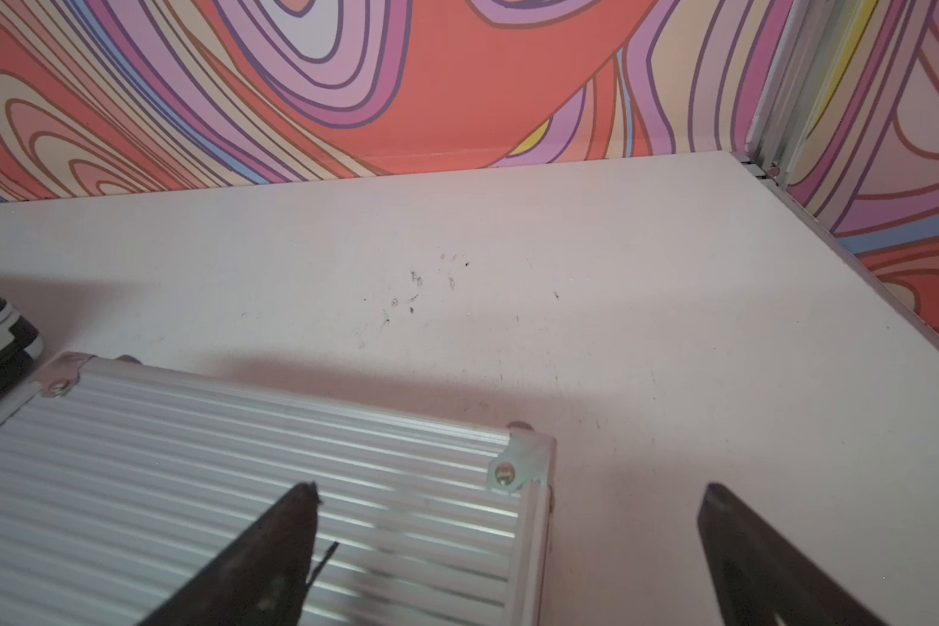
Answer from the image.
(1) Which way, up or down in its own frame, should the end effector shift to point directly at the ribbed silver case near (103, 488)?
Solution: down
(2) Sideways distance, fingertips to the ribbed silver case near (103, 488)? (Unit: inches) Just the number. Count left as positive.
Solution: +4.9
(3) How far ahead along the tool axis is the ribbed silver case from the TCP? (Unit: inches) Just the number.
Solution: 0.8
